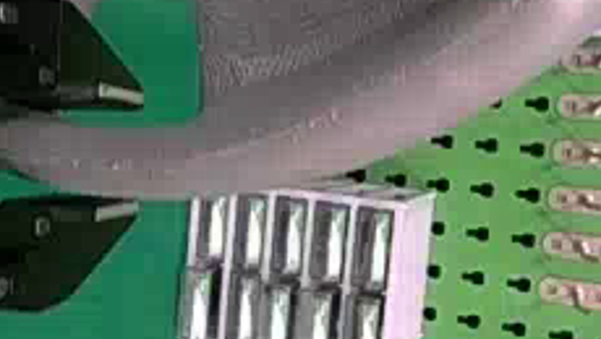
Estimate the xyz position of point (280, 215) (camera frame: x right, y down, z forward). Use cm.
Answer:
(-1.7, 4.3, 54.6)

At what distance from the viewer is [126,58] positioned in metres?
0.50

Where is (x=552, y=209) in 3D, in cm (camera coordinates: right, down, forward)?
(27.2, 4.4, 58.2)

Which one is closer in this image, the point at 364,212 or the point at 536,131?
the point at 364,212

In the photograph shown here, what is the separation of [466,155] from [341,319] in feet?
0.78

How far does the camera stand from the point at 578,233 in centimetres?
57.2

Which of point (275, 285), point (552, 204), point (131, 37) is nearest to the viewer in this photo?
point (131, 37)

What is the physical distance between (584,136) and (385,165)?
0.728 feet

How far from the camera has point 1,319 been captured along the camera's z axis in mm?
418

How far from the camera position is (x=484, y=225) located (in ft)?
2.01

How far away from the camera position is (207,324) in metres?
0.57

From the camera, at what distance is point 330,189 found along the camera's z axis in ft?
1.86

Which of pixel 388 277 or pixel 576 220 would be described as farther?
pixel 576 220

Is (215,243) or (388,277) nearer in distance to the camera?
(388,277)

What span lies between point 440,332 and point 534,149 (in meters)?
0.23

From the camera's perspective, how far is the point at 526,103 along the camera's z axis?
59.4 cm

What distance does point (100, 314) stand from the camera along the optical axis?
19.78 inches

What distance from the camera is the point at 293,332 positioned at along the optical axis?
53.5 cm

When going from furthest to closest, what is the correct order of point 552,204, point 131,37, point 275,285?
point 552,204 > point 275,285 > point 131,37

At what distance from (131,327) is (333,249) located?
0.20m

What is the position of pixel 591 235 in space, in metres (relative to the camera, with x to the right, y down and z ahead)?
(0.308, 0.071, 0.567)

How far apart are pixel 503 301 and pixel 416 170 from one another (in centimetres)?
17.4

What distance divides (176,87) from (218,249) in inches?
6.45
